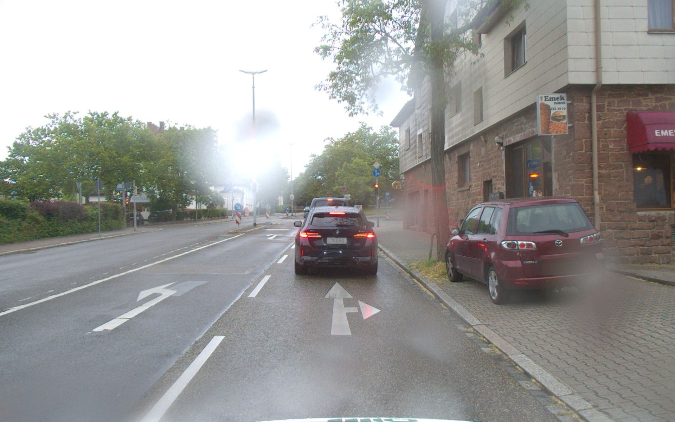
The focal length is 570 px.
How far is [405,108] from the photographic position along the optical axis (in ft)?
99.1

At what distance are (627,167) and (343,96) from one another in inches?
275

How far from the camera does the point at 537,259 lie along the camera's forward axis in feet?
26.7

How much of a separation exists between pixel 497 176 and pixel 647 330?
11.7 m

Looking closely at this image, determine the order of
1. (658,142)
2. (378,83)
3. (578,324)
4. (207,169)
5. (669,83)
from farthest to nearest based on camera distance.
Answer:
(207,169)
(378,83)
(669,83)
(658,142)
(578,324)

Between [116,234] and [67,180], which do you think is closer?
[116,234]

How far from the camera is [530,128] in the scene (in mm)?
15190

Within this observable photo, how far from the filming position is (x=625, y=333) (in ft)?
21.1

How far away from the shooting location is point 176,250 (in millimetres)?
18767

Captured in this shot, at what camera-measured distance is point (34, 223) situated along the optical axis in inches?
1108

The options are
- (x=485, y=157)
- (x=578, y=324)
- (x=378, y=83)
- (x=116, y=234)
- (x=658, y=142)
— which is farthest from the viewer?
(x=116, y=234)

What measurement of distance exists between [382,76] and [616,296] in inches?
378

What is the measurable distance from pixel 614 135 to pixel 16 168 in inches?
2426

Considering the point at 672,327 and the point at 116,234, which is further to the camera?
the point at 116,234

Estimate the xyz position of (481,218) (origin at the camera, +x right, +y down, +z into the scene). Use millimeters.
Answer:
(2016, 158, 8263)

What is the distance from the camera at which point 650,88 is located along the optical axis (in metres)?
12.7

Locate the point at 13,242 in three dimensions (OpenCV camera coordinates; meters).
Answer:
(-15.12, 1.55, 26.09)

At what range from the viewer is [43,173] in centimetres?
5569

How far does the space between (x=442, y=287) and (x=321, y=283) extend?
3.00 metres

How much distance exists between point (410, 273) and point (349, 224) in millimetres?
2007

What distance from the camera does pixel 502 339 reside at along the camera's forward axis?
8065 mm

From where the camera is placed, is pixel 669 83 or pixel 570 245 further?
pixel 669 83

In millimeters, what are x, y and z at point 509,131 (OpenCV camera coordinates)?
(4908, -2124, 16711)
